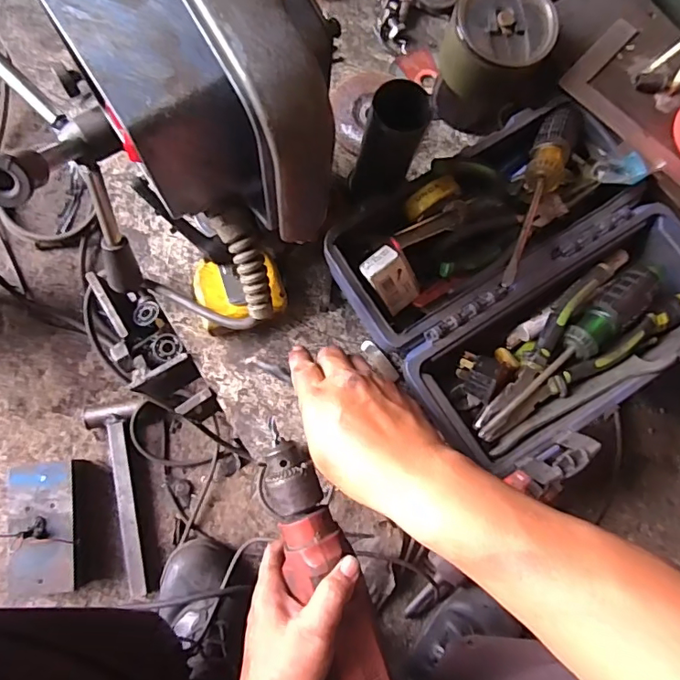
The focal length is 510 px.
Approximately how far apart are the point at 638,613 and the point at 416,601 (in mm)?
476

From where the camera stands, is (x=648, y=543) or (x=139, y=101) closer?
(x=139, y=101)

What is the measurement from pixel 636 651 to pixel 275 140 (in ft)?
0.97

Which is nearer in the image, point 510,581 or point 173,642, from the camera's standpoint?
point 510,581

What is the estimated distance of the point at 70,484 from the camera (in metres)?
0.67

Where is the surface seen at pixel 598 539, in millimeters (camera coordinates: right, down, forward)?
(145, 112, 288)

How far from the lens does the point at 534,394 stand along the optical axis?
1.334ft

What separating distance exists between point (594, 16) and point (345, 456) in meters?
0.46

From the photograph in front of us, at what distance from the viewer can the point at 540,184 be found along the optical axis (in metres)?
0.41

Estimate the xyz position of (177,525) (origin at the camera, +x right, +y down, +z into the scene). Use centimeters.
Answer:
(-22.5, 25.7, 71.1)

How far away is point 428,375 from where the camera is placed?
40.3cm

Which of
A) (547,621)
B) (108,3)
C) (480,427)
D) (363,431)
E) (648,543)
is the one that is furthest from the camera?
(648,543)

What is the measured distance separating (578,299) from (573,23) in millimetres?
268

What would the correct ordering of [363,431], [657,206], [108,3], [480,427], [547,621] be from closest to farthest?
[108,3]
[547,621]
[363,431]
[480,427]
[657,206]

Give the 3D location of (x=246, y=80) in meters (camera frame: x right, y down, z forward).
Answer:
(-0.034, -0.094, 0.186)

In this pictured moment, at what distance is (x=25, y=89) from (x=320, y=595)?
404 mm

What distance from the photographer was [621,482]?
738mm

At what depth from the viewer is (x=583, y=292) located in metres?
0.41

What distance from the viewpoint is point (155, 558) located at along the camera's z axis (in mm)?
700

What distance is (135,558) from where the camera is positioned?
2.240 feet

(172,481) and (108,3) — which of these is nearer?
(108,3)

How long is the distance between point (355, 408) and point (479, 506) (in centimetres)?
9.8

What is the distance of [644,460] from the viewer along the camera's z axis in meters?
0.77
